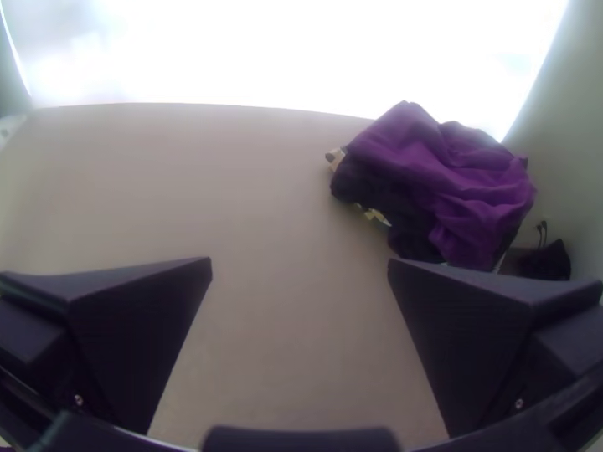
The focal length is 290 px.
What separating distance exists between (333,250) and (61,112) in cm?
81.6

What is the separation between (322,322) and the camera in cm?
33.3

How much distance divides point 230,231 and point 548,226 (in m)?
1.43

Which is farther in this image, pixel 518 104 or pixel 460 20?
pixel 518 104

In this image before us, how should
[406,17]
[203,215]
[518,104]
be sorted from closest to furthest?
1. [203,215]
2. [406,17]
3. [518,104]

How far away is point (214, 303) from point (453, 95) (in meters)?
0.76

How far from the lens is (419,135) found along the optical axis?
14.38 inches

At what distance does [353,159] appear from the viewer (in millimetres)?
399

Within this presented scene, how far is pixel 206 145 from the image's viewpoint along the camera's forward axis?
0.49m

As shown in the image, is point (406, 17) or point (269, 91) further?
point (269, 91)

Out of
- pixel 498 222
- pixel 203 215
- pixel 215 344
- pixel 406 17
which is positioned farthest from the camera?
pixel 406 17

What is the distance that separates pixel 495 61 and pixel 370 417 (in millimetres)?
812

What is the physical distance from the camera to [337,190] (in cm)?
41.9

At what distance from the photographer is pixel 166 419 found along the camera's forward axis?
0.25 meters

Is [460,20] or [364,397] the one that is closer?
[364,397]

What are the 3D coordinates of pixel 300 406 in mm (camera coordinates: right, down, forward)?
(-2, 204, 277)

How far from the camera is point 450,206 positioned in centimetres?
29.9

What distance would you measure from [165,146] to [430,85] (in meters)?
0.66

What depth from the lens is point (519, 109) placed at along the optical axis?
62.1cm

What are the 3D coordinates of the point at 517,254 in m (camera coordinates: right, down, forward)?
(1.146, 0.192, 1.212)

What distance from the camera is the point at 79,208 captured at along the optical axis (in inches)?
15.57

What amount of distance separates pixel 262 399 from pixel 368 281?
0.650ft

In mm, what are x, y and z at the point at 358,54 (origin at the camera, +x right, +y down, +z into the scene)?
(142, -420, 611)
